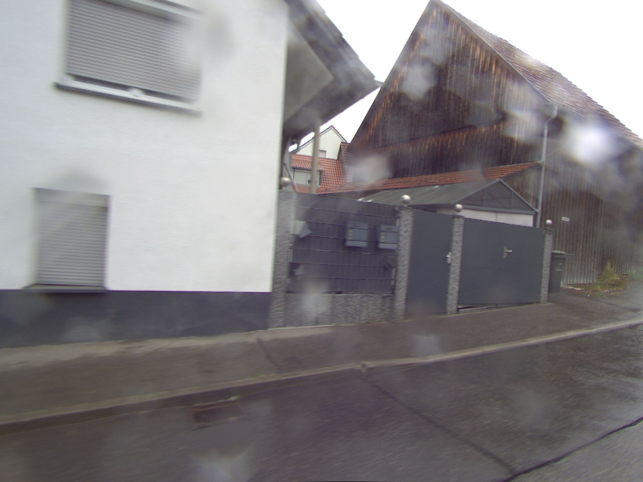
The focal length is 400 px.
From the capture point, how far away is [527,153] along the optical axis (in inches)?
439

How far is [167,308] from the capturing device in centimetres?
515

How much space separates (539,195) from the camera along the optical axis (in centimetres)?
1111

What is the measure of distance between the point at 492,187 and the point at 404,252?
2.85 m

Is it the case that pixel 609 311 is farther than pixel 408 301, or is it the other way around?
pixel 609 311

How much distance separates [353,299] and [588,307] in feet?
18.8

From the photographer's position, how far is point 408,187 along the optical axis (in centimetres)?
1252

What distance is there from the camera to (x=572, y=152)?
39.3 ft

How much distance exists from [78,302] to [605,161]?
15.6 m

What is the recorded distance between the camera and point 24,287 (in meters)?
4.68

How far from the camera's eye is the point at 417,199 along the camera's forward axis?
303 inches

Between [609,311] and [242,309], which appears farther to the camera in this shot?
[609,311]

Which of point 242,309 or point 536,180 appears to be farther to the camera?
point 536,180

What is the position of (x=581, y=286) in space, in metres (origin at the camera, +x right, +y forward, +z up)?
(7.69, 11.20, -1.28)

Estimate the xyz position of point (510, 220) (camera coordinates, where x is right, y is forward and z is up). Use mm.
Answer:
(4130, 8379, 429)

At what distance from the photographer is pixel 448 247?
288 inches

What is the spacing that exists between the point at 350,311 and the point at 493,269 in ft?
11.7

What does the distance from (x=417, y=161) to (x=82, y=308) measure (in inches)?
490

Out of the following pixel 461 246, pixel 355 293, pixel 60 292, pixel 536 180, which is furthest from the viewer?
pixel 536 180

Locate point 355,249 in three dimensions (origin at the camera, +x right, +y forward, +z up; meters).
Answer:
(0.55, 6.29, -0.13)

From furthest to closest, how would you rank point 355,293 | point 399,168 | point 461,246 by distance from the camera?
point 399,168 → point 461,246 → point 355,293

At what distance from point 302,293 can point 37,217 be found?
3398 millimetres

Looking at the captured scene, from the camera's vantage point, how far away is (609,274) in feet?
44.5
